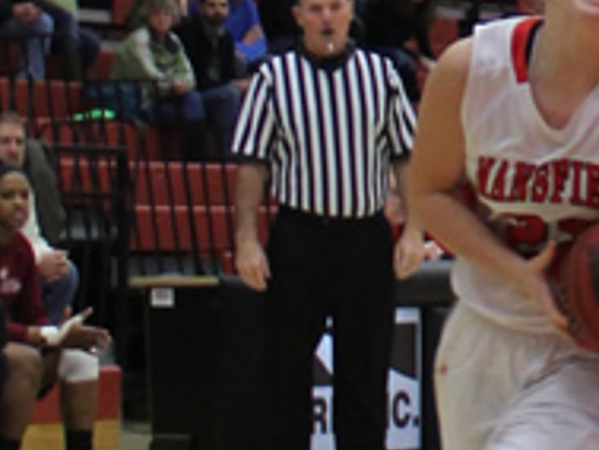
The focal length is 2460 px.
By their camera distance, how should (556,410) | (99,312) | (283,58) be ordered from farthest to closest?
(99,312) > (283,58) > (556,410)

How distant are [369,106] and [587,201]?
3268 mm

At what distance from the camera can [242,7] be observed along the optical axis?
555 inches

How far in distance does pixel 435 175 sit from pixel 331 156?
3.06m

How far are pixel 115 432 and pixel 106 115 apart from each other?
2.48m

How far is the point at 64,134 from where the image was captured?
41.6 feet

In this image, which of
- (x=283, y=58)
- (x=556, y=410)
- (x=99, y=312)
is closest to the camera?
(x=556, y=410)

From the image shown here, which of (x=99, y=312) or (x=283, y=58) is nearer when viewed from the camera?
(x=283, y=58)

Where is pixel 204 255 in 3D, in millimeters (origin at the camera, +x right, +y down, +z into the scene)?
(-465, 149, 12337)

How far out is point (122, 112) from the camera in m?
12.7

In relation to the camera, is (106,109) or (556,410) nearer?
(556,410)

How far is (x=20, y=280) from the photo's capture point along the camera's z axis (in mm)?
8015

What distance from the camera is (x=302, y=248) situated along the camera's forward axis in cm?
680

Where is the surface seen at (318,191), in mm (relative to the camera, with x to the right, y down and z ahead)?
(53, -91, 6766)

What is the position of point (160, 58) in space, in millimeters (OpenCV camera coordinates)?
(-717, -865, 12983)

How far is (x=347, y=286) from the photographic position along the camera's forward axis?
268 inches

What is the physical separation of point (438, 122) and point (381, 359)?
329 centimetres

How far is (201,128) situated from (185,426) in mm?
4173

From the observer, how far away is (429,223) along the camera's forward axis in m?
3.71

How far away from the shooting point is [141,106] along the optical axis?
42.0 feet

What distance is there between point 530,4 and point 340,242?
10613 mm

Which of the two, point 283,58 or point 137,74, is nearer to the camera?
point 283,58

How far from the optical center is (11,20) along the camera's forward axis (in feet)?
42.3
